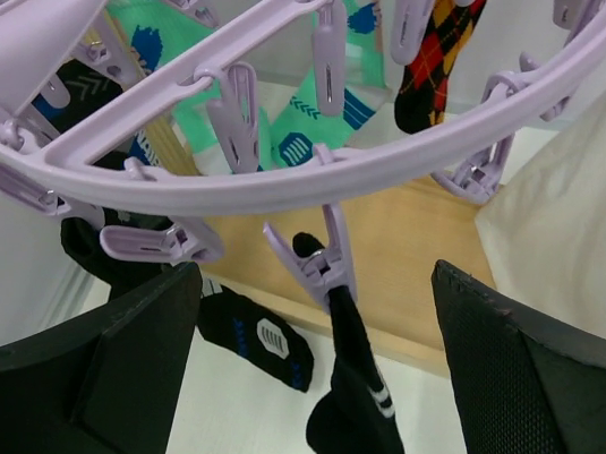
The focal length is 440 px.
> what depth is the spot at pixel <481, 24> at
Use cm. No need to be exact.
54 centimetres
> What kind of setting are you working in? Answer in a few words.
Indoors, at a sock-drying hanger
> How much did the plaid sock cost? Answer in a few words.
Can't tell from the photo
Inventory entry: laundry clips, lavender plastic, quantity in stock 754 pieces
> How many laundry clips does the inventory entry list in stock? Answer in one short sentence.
The entry lists 754 pieces in stock.
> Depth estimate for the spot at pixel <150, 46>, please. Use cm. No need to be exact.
40 centimetres
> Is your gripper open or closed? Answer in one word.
Open
